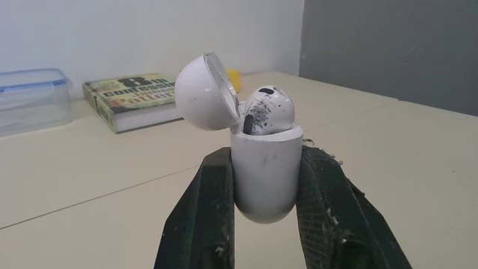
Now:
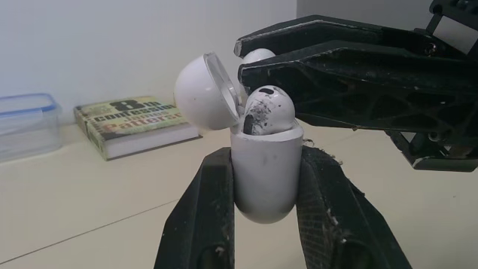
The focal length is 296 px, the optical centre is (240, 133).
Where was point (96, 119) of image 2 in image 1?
[105, 94]
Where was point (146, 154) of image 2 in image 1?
[154, 128]
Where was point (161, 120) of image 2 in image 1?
[168, 96]
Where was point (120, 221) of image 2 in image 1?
[130, 188]
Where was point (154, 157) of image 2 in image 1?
[162, 131]
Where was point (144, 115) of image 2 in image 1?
[151, 91]
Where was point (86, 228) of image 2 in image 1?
[98, 194]
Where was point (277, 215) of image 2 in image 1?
on the gripper
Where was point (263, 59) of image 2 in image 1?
moved
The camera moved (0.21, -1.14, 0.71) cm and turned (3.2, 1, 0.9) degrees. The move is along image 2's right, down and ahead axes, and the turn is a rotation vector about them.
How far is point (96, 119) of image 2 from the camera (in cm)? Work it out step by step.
Same point in image 1: (105, 94)
Lens distortion: small
With the camera's turn undone = (105, 94) rotated by (-3.2, -1, -0.9) degrees = (99, 113)
Shift in y = 113 - 119 = -6 px, too small to triangulate
Depth ≈ 50.8 cm
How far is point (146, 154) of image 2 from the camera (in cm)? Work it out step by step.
Same point in image 1: (154, 128)
Lens distortion: small
With the camera's turn undone = (154, 128) rotated by (-3.2, -1, -0.9) degrees = (148, 146)
Shift in y = 146 - 154 = -8 px, too small to triangulate
Depth ≈ 45.1 cm
